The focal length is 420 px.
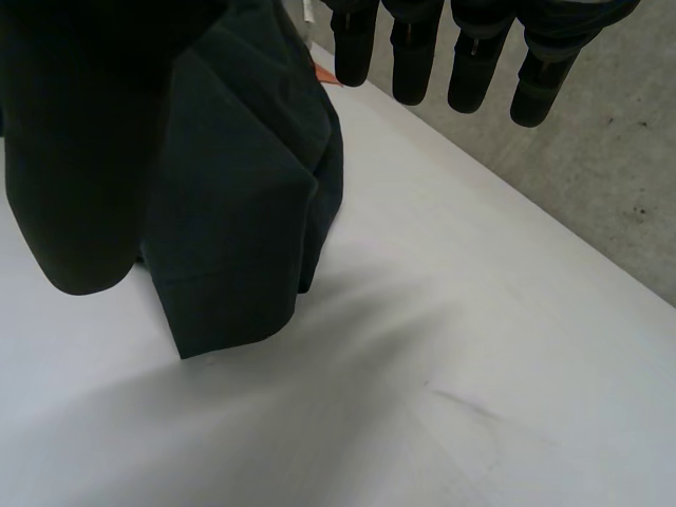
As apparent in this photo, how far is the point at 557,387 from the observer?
275mm

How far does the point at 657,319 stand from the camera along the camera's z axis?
486 mm

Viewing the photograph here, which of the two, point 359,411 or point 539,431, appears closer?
point 359,411

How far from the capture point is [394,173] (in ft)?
1.508

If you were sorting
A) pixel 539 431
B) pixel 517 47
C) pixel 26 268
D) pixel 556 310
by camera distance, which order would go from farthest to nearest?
1. pixel 517 47
2. pixel 556 310
3. pixel 539 431
4. pixel 26 268

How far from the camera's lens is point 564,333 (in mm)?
342

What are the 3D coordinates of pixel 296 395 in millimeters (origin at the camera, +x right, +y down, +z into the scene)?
(-17, 64, 184)

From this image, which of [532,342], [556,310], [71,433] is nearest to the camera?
[71,433]

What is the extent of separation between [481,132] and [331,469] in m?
0.663

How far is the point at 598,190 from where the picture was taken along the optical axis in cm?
60.4

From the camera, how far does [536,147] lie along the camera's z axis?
652 mm

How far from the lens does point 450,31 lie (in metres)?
0.715

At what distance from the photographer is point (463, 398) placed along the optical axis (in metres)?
0.228

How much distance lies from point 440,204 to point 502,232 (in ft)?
0.269

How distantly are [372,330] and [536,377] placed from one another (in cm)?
12.2

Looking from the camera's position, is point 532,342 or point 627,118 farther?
point 627,118

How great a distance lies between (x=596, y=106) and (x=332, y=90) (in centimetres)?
38.2

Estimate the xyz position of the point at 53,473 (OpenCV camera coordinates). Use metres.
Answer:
(-0.086, 0.069, 0.126)

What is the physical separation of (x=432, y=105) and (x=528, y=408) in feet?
2.060

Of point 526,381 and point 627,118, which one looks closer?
point 526,381

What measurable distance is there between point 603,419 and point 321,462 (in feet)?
0.694

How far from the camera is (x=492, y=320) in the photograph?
30.5 centimetres

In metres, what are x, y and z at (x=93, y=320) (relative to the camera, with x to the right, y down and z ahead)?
(-0.099, 0.029, 0.170)
